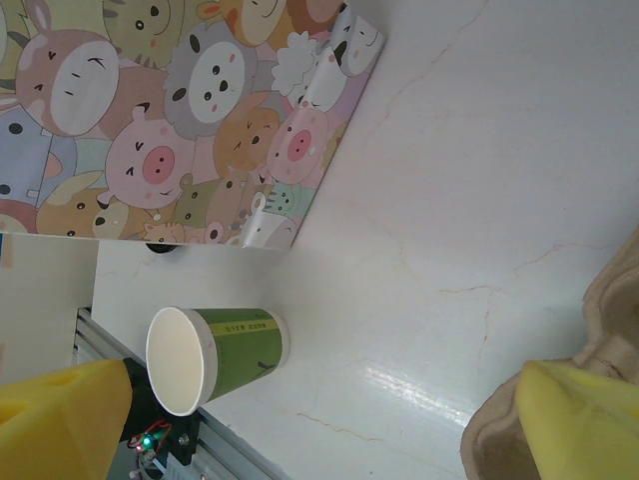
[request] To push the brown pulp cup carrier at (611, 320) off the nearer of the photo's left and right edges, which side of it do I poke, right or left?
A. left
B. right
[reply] A
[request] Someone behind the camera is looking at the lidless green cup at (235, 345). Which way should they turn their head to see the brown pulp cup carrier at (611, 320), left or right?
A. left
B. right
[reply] B
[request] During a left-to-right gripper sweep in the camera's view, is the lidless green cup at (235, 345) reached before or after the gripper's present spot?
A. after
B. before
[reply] B
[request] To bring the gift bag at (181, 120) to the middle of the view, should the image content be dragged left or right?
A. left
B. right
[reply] B
